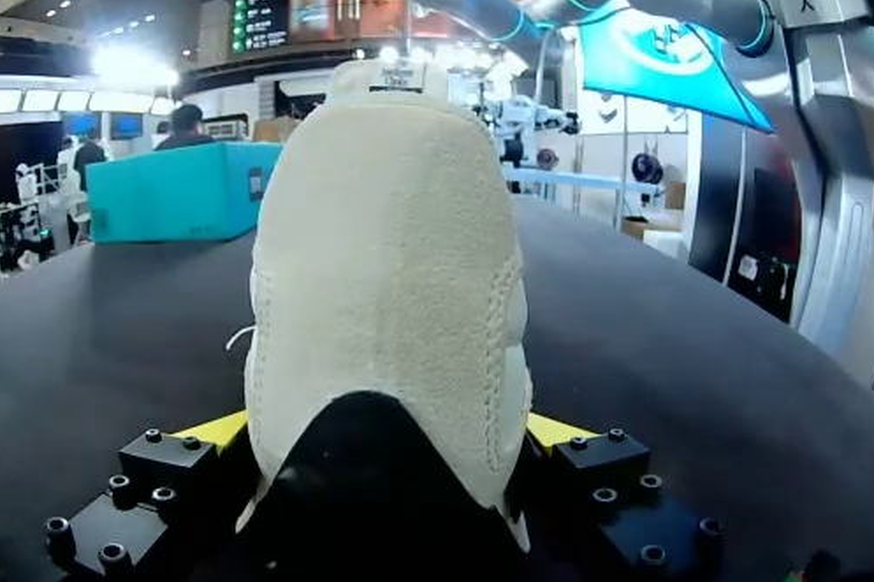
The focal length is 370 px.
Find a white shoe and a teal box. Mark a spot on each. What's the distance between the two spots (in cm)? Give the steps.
White shoe: pixel (387, 268), depth ≈ 7.0 cm
Teal box: pixel (192, 192), depth ≈ 47.2 cm
Gap in the image plane ≈ 30.1 cm
Depth gap = 47.2 − 7.0 = 40.2 cm
Straight-line distance = √(gap in the image plane² + depth gap²) = √(30.1² + 40.2²) = 50.2 cm
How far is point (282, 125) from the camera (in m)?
2.041
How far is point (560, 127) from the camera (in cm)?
270.3
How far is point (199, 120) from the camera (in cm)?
182.9
